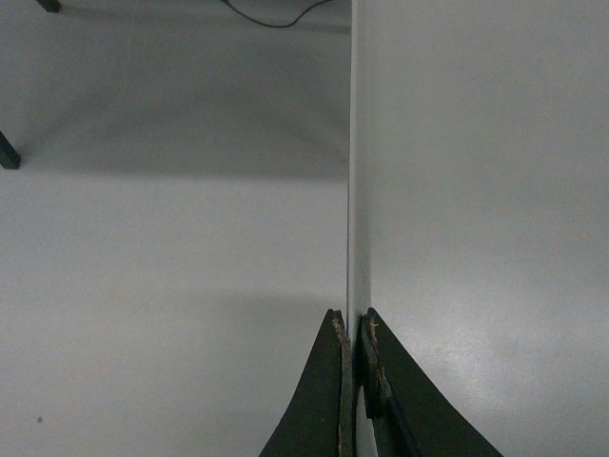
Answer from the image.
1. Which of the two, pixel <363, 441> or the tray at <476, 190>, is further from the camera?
tray at <476, 190>
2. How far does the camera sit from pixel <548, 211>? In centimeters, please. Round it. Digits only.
13
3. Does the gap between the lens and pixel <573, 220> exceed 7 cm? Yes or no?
yes
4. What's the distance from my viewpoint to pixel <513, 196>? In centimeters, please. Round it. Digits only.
13
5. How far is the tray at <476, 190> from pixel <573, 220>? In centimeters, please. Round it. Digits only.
3
